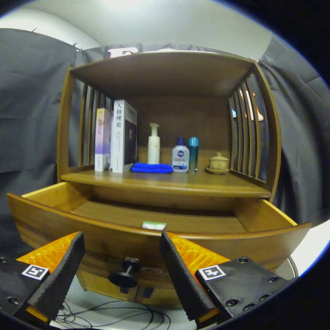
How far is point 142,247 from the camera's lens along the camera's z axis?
151mm

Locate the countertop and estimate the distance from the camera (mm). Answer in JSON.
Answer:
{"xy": [198, 182], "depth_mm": 390}

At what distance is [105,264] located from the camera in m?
0.162

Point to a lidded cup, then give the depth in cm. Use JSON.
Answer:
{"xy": [218, 163], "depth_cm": 52.9}

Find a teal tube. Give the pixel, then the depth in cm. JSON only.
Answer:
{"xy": [193, 154], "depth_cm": 55.5}

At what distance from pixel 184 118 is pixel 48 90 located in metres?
0.984

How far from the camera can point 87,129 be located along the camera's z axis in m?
0.485

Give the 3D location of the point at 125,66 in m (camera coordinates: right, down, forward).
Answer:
(-0.095, -0.346, 0.371)

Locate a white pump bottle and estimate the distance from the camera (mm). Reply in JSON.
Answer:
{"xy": [154, 144], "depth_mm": 563}

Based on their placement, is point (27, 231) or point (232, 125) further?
point (232, 125)

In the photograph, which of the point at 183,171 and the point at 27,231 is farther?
the point at 183,171

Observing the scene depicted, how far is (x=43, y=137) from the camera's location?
72.8cm

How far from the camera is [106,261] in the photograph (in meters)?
0.161

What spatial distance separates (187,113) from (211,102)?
0.435ft

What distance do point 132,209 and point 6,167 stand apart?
768 millimetres

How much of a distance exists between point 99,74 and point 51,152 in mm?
673

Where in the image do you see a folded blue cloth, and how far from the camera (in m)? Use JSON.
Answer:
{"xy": [151, 168], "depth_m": 0.504}

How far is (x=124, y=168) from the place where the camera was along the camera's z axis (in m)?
0.478

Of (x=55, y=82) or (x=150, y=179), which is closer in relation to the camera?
(x=150, y=179)

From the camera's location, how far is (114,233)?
5.99 inches

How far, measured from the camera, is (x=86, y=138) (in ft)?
1.604

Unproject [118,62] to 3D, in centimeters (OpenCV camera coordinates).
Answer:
(-10.6, -34.5, 34.4)
